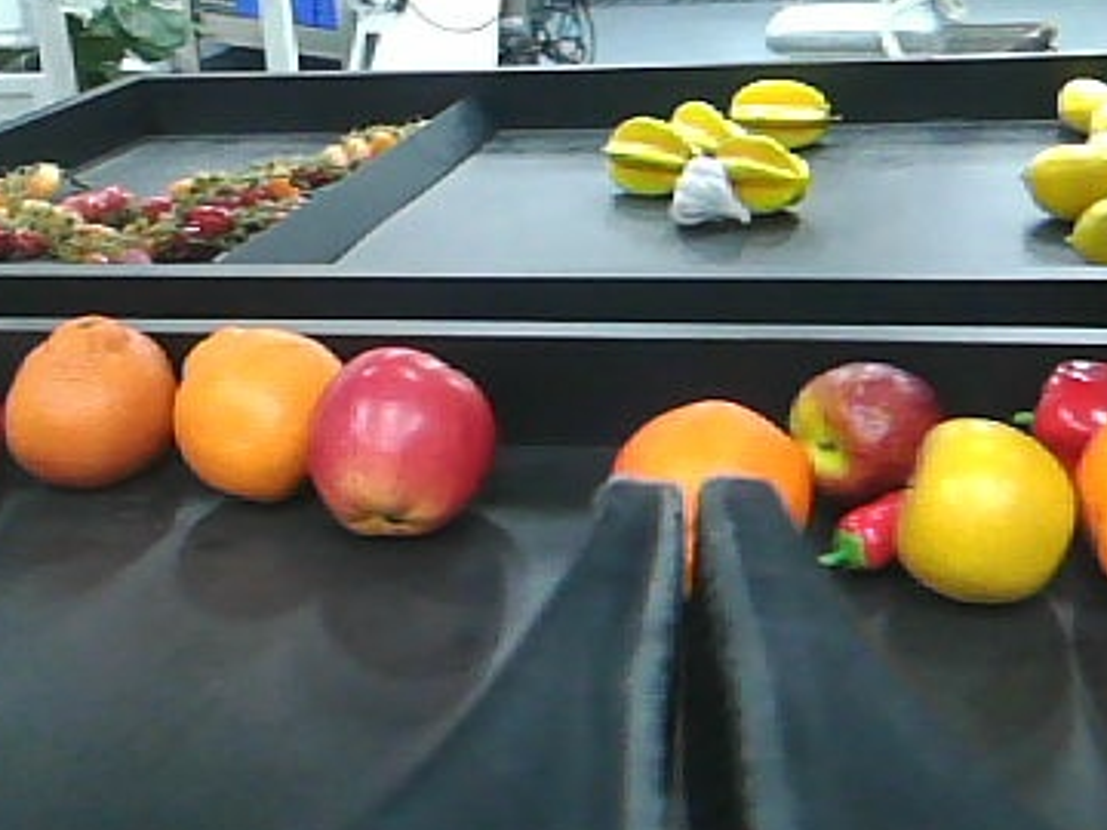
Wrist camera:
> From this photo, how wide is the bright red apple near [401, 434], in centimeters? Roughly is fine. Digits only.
9
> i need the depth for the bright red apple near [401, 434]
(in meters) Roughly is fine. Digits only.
0.75
